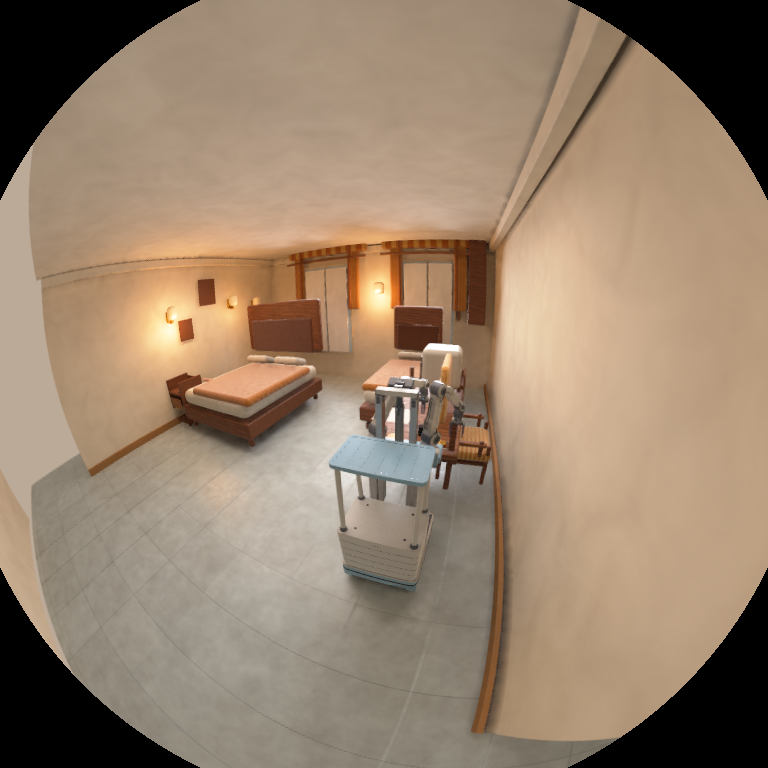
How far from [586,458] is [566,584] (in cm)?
55.8

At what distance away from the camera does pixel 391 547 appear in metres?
1.263

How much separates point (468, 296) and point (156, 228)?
5229mm

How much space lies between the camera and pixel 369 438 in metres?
1.436

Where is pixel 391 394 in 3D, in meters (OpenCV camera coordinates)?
(0.041, 0.057, 1.398)

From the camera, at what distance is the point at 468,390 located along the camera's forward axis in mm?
5189

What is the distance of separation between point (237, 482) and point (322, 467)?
3.504 ft

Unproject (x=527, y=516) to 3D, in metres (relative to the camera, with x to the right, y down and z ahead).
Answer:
(0.985, 0.909, 1.406)

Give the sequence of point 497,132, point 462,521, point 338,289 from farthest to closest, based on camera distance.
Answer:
point 338,289
point 462,521
point 497,132

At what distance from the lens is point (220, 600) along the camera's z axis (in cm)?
116.2

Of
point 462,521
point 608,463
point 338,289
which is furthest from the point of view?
point 338,289

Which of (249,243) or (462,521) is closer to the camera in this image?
(462,521)

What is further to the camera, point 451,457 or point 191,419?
point 191,419

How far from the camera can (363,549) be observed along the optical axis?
135.1 centimetres

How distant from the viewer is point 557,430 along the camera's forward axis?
1.214 meters

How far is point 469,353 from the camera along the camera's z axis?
508.7cm

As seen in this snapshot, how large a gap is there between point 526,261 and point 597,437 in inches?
76.07

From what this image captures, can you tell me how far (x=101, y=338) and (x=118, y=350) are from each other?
0.388m

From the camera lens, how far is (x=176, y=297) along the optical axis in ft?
11.313

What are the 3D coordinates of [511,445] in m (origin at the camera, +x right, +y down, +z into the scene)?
(1.295, 0.625, 2.336)

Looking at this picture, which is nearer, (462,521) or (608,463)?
(608,463)

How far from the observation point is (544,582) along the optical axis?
0.826 metres

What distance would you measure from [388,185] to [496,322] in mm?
3201
